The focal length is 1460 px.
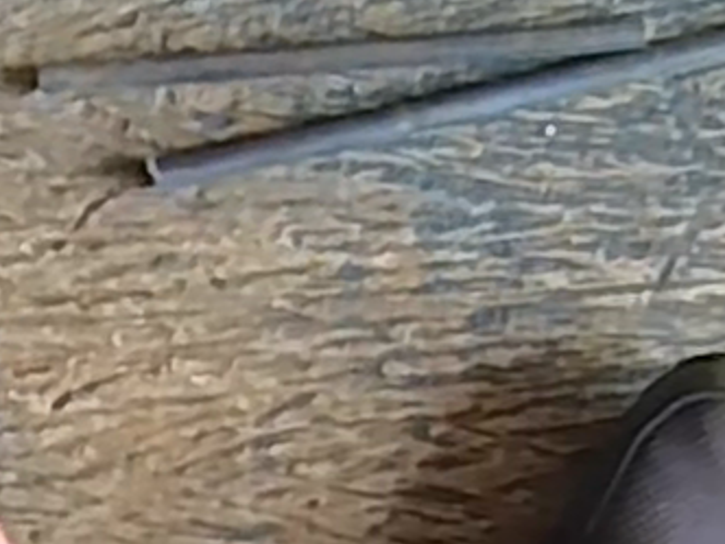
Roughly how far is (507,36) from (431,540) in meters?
0.191

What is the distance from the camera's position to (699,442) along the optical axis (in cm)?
50.8

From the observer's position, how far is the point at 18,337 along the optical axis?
0.540m

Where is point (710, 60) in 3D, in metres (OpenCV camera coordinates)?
(0.131, -0.080, 0.549)

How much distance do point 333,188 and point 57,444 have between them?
0.455 feet

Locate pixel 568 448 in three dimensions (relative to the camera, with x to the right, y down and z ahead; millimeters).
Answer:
(78, 66, 554)

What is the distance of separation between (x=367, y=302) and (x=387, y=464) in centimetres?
6.1

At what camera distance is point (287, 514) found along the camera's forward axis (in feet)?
1.805

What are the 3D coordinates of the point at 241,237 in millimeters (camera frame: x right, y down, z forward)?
(-45, -13, 544)

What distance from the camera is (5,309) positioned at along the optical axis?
1.769 feet

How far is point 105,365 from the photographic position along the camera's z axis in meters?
0.543

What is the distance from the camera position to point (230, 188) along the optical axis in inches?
21.35

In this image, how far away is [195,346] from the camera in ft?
1.785

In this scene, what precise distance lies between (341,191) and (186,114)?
2.52 inches

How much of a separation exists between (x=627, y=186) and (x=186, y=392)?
0.598 ft

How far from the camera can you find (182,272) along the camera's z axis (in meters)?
0.543

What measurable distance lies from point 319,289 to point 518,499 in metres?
0.110

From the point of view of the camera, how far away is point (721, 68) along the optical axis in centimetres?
55.0
